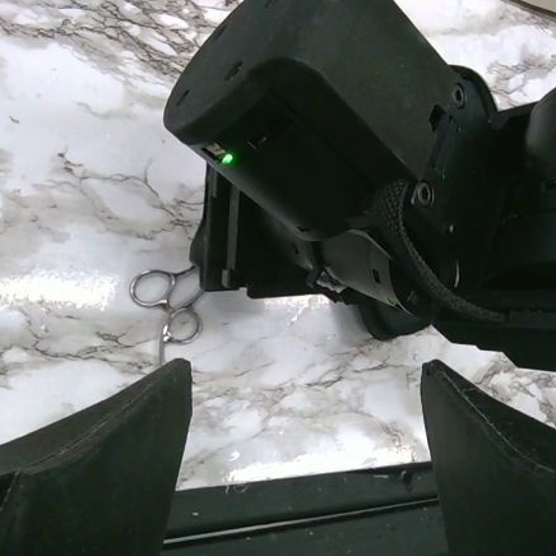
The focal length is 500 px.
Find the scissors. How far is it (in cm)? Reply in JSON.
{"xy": [174, 277], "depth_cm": 34.5}
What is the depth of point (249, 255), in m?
0.26
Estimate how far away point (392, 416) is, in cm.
40.6
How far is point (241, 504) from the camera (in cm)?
34.7
